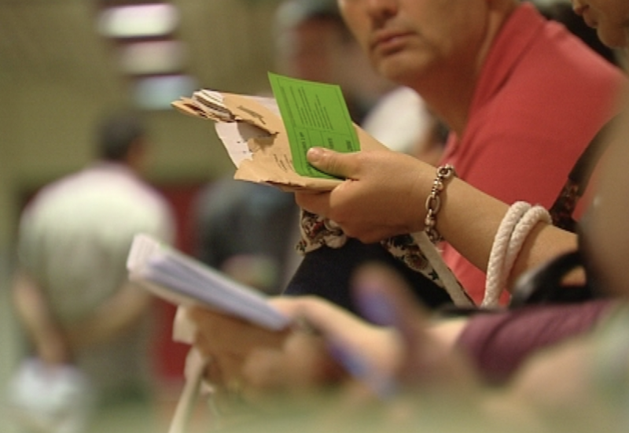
0.03 meters wide hole, the silver chain bracelet near 436,201 pass or not
Yes or no?
Answer:
Yes
0.06 meters wide hole, the white rope bracelet near 509,246 pass or not
Yes or no?
Answer:
Yes
How long would the white rope bracelet near 509,246 be if I held it up to a ruler? Report lengths in m. Roughly is fine.
Answer:
Roughly 0.1 meters
Say how far the white paper stack near 197,284 is from the white rope bracelet near 509,246. Report lengths in m. Roughly is fine.
Answer:
Roughly 0.4 meters
